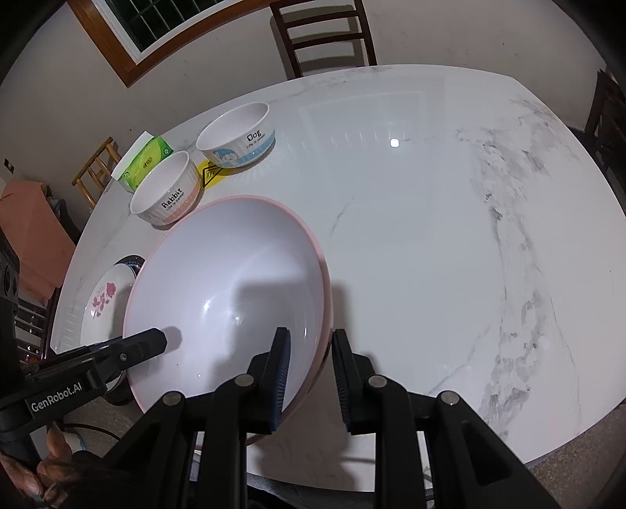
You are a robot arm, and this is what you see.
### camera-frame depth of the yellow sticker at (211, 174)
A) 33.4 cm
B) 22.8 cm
A) 33.4 cm

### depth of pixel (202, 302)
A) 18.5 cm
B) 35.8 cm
A) 18.5 cm

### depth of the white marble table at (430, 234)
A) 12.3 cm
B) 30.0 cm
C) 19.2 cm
C) 19.2 cm

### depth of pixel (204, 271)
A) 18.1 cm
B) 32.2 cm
A) 18.1 cm

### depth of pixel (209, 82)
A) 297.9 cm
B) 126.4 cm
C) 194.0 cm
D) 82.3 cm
D) 82.3 cm

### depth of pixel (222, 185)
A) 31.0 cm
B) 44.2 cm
A) 31.0 cm

